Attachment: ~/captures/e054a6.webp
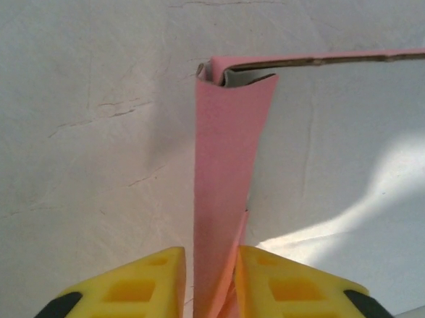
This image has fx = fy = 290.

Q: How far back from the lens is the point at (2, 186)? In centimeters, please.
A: That's 8.9cm.
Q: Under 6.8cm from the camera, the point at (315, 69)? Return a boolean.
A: false
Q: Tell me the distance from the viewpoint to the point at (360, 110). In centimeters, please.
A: Maybe 16.3cm.
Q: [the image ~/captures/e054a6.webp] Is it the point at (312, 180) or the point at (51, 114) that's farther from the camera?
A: My answer is the point at (312, 180).
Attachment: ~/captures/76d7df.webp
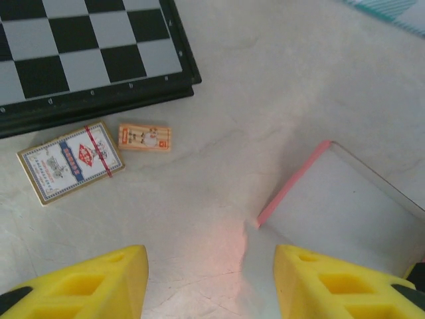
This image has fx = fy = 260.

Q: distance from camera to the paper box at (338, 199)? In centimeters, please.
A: 38.2cm from the camera.
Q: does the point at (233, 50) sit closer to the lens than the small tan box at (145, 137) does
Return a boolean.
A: false
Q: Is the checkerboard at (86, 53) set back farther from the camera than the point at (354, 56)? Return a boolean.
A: false
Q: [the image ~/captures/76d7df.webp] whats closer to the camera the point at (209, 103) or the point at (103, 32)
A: The point at (103, 32) is closer to the camera.
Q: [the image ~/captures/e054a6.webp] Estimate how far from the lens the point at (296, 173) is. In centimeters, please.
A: 14.3cm or so.
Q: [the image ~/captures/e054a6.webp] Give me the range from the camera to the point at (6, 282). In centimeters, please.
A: About 8.7cm.
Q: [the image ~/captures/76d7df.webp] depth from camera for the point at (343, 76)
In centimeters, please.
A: Around 42.6cm.
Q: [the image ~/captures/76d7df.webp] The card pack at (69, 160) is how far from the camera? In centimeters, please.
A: About 26.7cm.
